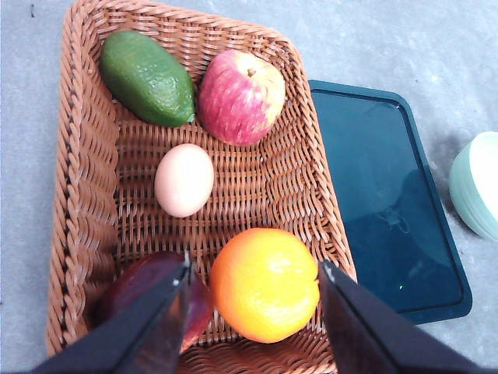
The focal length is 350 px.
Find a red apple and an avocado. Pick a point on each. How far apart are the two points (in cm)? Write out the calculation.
Red apple: pixel (240, 97), depth ~ 27.0 cm
Avocado: pixel (146, 76), depth ~ 26.3 cm
Difference across the image ~ 7.0 cm
Depth difference = 27.0 - 26.3 = 0.7 cm
Distance = sqrt(difference across the image**2 + depth difference**2) = sqrt(7.0**2 + 0.7**2) = 7.0 cm
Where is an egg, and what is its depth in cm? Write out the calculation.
Pixel: (184, 179)
Edges: (172, 216), (196, 145)
Size in pixels = sqrt((196 - 172)**2 + (216 - 145)**2) = 75 px
Real size ~ 5.8 cm
Depth = focal length * real size / size in pixels = 350 * 5.8 / 75 = 27.1 cm
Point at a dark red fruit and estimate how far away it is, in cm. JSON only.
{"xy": [138, 280], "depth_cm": 20.3}
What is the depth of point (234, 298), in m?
0.225
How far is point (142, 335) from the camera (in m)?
0.082
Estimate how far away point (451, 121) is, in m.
0.497
